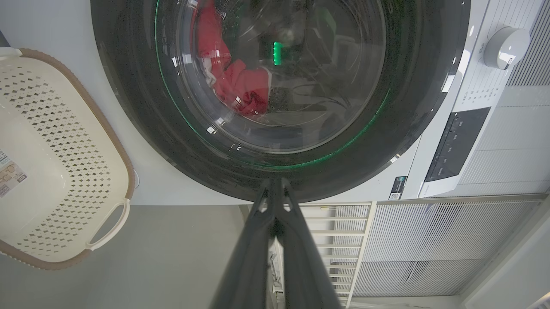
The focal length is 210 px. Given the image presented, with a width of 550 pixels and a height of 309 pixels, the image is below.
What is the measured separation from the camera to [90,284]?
461mm

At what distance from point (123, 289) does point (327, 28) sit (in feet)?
2.575

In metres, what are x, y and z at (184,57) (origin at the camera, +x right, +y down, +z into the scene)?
(-0.143, -0.171, 0.326)

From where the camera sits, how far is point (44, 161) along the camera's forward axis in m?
0.371

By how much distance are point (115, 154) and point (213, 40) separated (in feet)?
0.960

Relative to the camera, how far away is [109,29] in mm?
259

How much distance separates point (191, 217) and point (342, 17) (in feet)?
3.045

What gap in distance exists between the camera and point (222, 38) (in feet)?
1.124

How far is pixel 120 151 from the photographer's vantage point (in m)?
0.404

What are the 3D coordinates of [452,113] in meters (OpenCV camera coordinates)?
(0.282, -0.083, 0.323)

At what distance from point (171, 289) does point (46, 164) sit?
0.634 metres

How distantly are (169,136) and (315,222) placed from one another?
1553 millimetres

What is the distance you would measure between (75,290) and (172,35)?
557 millimetres

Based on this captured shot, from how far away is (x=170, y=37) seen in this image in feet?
0.980

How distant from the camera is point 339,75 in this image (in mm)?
356

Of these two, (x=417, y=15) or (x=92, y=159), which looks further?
(x=92, y=159)

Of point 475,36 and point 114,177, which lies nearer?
point 475,36

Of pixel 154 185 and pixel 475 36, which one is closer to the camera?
pixel 475 36

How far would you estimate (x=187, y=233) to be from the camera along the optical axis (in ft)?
3.000

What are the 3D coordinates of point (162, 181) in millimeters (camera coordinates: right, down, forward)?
(-243, 34, 450)

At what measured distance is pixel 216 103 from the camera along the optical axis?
1.260 ft
